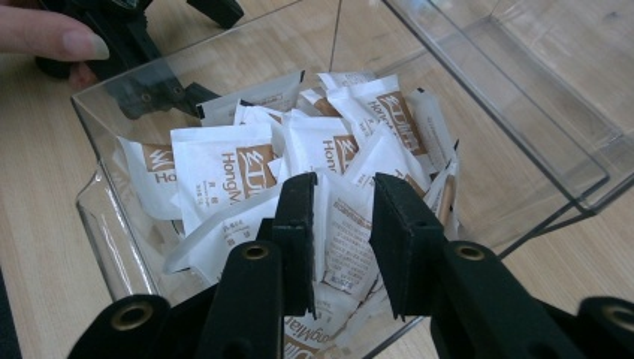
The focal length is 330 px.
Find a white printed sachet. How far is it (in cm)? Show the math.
Location: (223, 154)
Endpoints: (180, 182), (267, 170)
Span in pixels = sqrt((267 - 180)^2 + (182 - 170)^2) = 88 px
Actual span: about 4.2 cm
Depth = focal length * actual span / span in pixels = 330 * 4.2 / 88 = 15.8 cm
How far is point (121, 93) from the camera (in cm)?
15.7
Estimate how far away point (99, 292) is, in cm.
19.6
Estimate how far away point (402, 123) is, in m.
0.191
